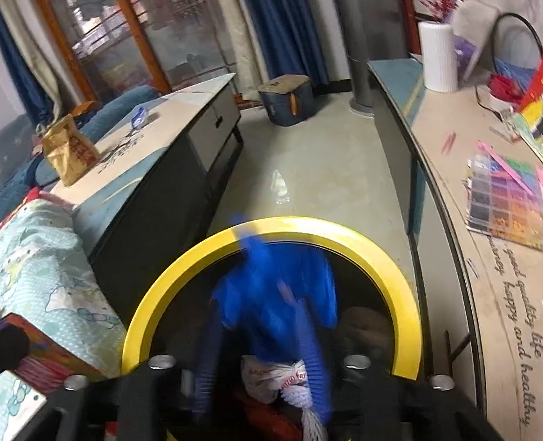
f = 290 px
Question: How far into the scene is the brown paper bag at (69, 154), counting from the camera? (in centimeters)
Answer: 87.2 centimeters

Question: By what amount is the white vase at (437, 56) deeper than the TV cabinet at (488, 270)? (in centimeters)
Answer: 29.6 centimeters

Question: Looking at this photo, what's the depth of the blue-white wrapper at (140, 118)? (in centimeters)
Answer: 109.3 centimeters

